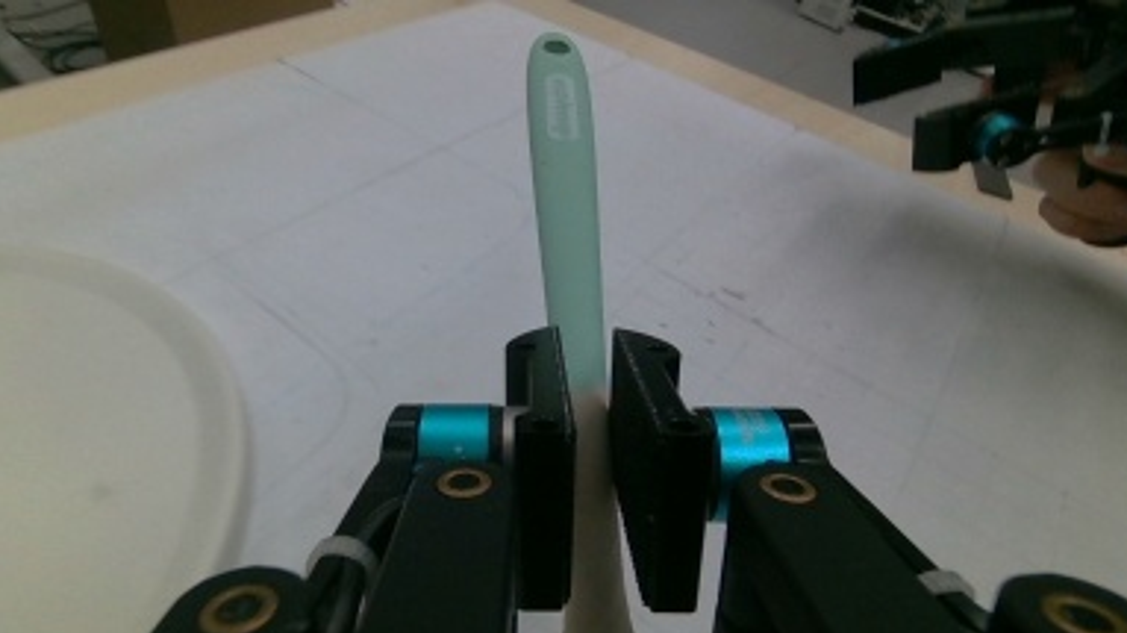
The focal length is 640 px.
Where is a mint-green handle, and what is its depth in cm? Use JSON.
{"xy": [560, 107], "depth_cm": 13.2}
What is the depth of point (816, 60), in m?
2.468
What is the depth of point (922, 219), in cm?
34.9
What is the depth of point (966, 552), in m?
0.203
